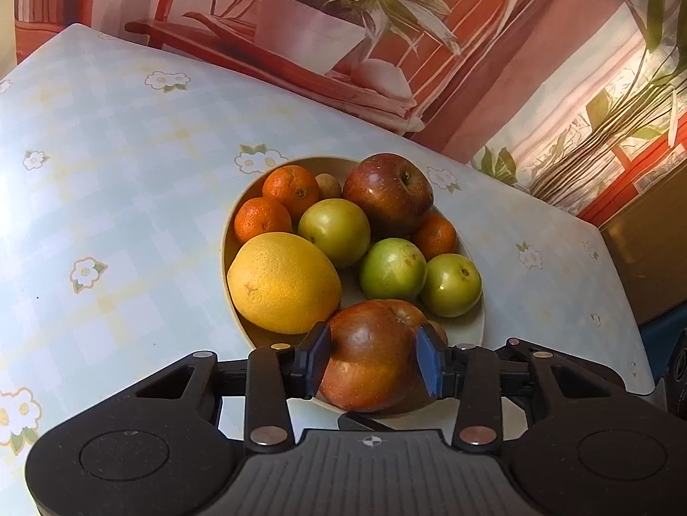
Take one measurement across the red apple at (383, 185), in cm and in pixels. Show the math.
Real span ≈ 6.1 cm
Edges: (363, 160), (417, 228)
Apparent span = √((417 - 363)² + (228 - 160)²) = 87 px
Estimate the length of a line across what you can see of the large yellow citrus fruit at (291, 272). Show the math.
Real span ≈ 5.0 cm
Edges: (259, 326), (310, 243)
Apparent span = √((310 - 259)² + (326 - 243)²) = 97 px
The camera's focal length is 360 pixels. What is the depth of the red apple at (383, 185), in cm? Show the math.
Distance = focal length · real span / apparent span = 360 · 6.1 / 87 = 25.2 cm
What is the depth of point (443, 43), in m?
0.384
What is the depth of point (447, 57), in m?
0.402
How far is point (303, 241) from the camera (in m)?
0.181
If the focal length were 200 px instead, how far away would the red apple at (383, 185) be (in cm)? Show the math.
Distance = focal length · real span / apparent span = 200 · 6.1 / 87 = 14.0 cm
